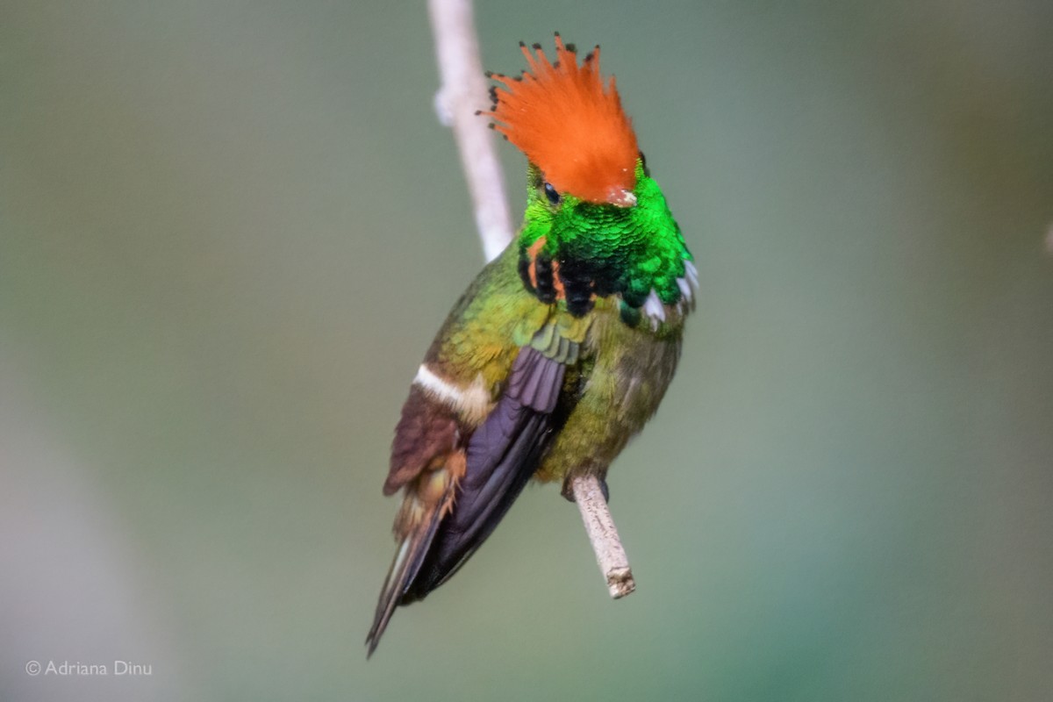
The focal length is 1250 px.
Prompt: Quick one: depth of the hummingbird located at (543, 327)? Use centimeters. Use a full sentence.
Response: Along the camera's viewing axis, the hummingbird located at (543, 327) is 12.5 cm out.

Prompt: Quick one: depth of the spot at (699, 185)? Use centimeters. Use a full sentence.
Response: Along the camera's viewing axis, the spot at (699, 185) is 14.2 cm out.

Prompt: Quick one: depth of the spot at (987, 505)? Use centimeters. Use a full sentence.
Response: Along the camera's viewing axis, the spot at (987, 505) is 14.6 cm out.

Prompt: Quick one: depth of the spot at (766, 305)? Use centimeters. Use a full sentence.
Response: Along the camera's viewing axis, the spot at (766, 305) is 14.5 cm out.

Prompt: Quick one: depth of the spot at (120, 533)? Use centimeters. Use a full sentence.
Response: Along the camera's viewing axis, the spot at (120, 533) is 13.5 cm out.

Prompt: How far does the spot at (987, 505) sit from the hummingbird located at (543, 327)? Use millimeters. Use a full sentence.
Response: The distance of the hummingbird located at (543, 327) from the spot at (987, 505) is about 60 mm.

